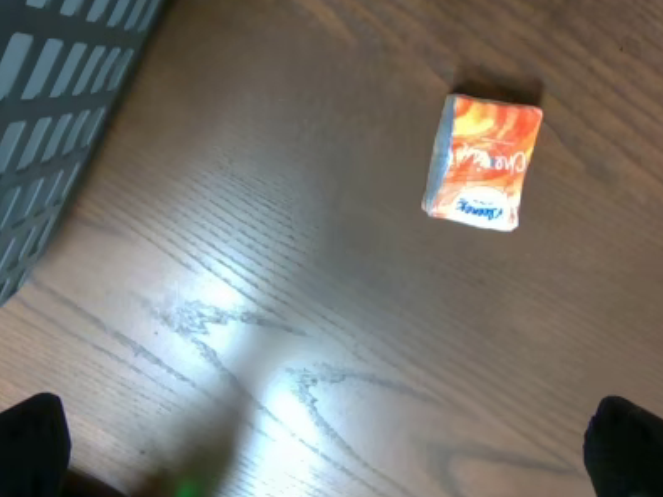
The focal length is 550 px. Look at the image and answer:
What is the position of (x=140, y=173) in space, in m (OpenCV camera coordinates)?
(-0.127, -0.050, 0.360)

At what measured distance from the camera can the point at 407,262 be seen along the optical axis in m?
0.37

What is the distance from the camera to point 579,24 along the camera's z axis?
32.3 cm

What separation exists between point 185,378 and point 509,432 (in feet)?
0.77

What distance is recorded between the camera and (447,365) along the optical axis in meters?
0.38

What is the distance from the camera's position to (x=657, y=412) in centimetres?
38.3

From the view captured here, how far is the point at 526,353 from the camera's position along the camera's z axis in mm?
377

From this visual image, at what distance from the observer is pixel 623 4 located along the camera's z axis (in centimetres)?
32.0

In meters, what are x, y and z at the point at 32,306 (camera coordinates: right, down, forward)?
(-0.214, 0.042, 0.387)

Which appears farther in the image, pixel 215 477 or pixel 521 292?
pixel 215 477

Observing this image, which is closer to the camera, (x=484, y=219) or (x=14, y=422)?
(x=14, y=422)

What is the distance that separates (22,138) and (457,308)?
27.5cm

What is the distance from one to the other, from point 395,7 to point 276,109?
96mm

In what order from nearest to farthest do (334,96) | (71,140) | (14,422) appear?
(14,422), (71,140), (334,96)

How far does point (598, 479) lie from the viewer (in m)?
0.09

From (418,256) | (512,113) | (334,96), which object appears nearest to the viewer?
(512,113)

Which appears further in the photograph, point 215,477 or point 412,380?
point 215,477

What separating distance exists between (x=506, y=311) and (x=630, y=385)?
4.05 inches

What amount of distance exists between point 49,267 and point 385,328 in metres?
0.24

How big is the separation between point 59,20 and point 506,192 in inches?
9.61

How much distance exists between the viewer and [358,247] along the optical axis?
36.5cm

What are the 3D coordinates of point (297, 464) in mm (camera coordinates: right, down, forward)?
(-25, 160, 408)

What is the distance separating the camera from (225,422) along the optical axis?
40.3 cm
